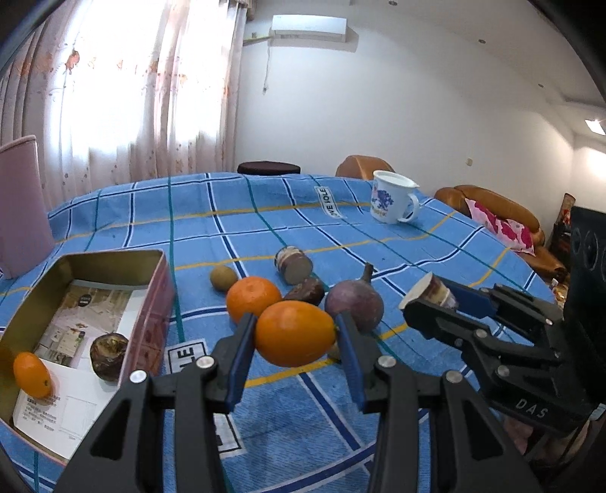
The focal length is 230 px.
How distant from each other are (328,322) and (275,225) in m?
0.29

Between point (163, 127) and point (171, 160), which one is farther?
point (171, 160)

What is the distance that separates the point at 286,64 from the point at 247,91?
1.770 feet

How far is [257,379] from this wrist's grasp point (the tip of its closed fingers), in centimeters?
5.8

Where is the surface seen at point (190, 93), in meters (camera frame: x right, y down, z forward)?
(-0.820, -1.281, 1.313)

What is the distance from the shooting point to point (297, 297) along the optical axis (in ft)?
0.64

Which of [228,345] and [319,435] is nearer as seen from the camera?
[228,345]

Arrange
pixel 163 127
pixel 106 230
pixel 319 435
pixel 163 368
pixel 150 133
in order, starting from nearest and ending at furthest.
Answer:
pixel 319 435 < pixel 163 368 < pixel 106 230 < pixel 150 133 < pixel 163 127

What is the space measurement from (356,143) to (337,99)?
0.53 metres

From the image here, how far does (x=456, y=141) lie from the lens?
2043 mm

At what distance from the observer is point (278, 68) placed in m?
1.90

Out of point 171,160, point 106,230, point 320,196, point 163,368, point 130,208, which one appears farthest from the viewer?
point 171,160

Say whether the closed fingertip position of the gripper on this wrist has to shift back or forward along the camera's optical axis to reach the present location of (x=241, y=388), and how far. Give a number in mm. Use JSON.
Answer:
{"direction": "back", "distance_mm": 54}

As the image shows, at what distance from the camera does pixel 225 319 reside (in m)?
0.19

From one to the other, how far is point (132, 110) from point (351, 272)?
1.43m

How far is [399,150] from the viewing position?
2223 millimetres

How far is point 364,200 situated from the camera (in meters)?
0.52

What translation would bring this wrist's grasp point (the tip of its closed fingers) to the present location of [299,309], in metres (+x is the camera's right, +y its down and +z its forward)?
(0.002, -0.011, -0.023)

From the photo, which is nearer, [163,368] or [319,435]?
[319,435]

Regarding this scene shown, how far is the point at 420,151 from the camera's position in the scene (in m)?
2.19

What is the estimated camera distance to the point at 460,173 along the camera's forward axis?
7.272 feet

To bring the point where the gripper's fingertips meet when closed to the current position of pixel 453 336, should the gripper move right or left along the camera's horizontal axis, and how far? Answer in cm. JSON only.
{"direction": "right", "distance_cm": 8.0}

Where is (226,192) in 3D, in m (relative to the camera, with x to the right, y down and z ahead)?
(-0.131, -0.126, 0.409)

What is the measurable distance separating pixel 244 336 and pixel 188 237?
26.3 centimetres

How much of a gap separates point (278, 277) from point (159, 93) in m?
1.48

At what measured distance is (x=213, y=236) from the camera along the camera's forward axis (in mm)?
321

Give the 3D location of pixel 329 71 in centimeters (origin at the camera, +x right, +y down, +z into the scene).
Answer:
(35.5, -202.1, 186.6)
